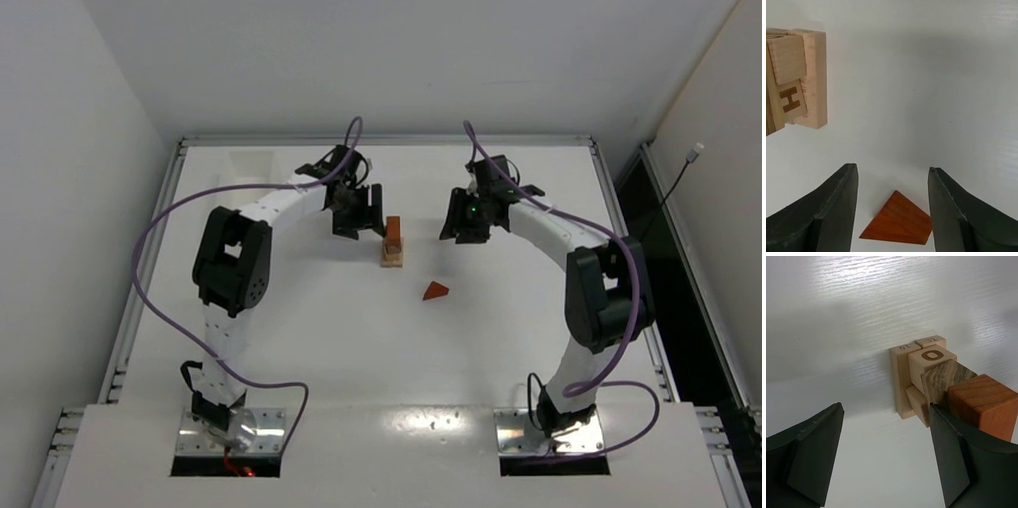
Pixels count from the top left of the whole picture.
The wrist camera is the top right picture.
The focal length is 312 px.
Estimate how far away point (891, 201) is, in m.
0.245
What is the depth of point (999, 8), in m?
0.180
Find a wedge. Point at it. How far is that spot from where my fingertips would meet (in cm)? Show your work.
Where the fingertips would meet: pixel (889, 174), depth ≈ 14.9 cm
Wedge: pixel (898, 221), depth ≈ 23.3 cm
Forward = object depth - fingertip depth = 23.3 - 14.9 = 8.4 cm
Right of the fingertips ≈ 0.5 cm
Down from the fingertips ≈ 4.8 cm
Straight-line distance = √(forward² + right² + down²) = √(8.4² + 0.5² + 4.8²) = 9.7 cm
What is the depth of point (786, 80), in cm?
21.4
